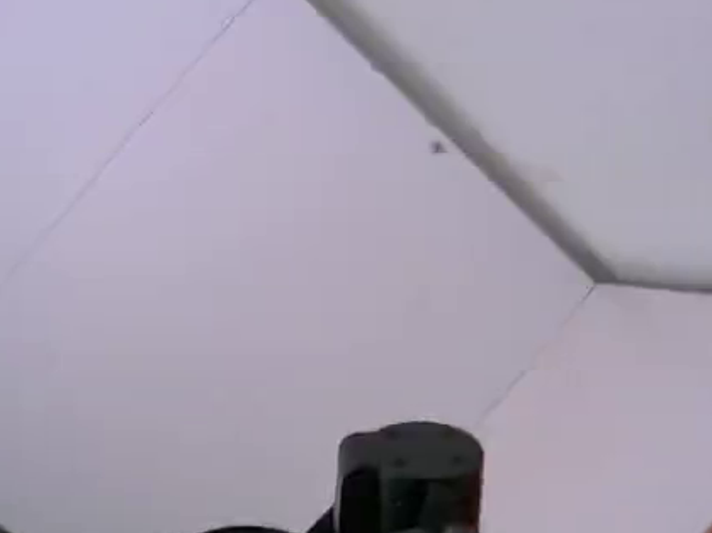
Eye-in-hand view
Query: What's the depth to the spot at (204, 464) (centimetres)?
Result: about 85.6 cm
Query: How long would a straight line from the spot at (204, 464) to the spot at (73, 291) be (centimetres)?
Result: about 28.0 cm
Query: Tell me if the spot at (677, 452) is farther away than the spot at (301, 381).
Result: no
